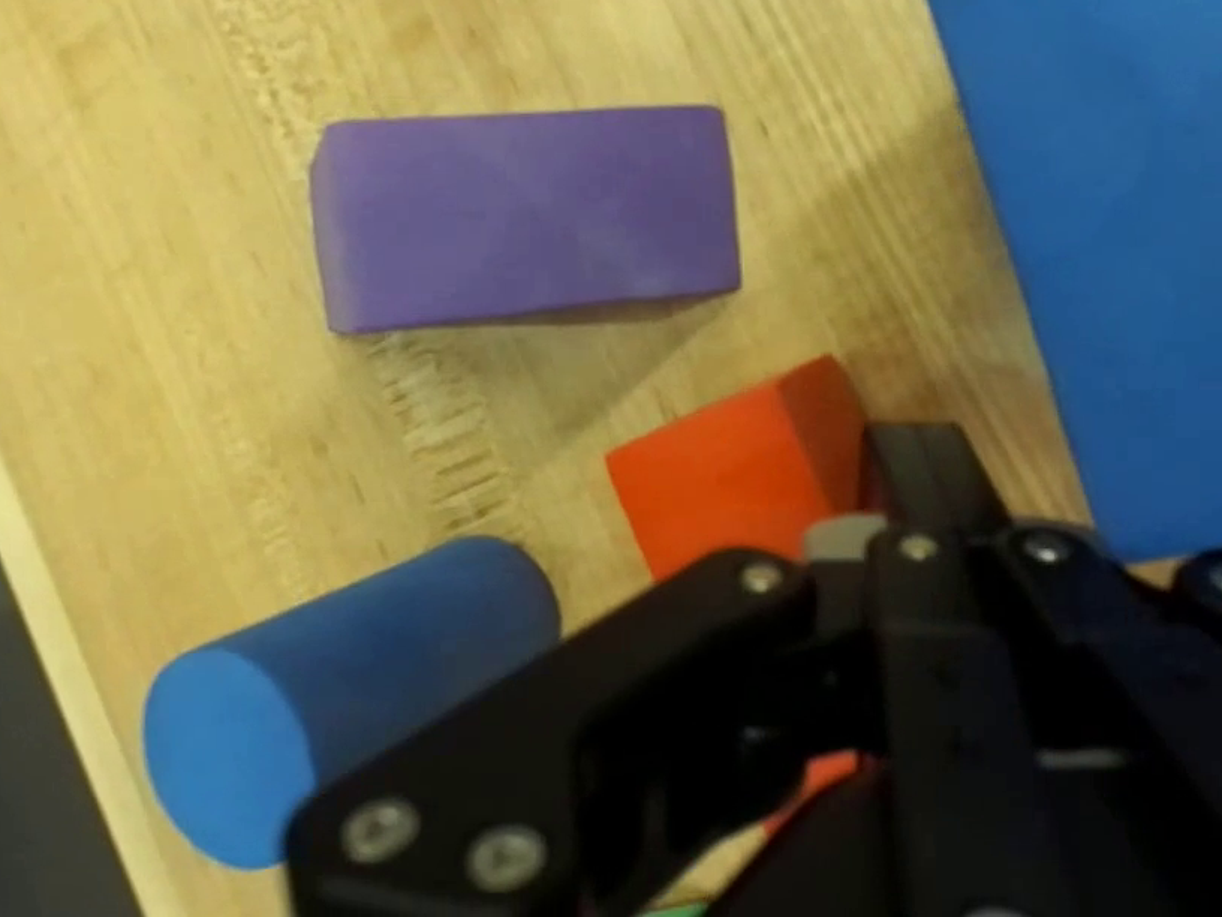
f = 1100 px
Can u tell how long the purple block at pixel (527, 222) is
Roughly is fine.
Answer:
8 cm.
Which is at a greater distance from the camera, the large plain blue block at pixel (1201, 213) or the red block at pixel (721, 459)?
Answer:
The red block.
Hey, how wide's the purple block at pixel (527, 222)? Roughly is fine.
Answer:
4 cm.
Tell me the distance from the camera to the blue cylinder. Roughly is fine.
Answer:
19 cm.
How far is the purple block at pixel (527, 222) from where the picture was taken? Roughly is fine.
Answer:
20 cm.
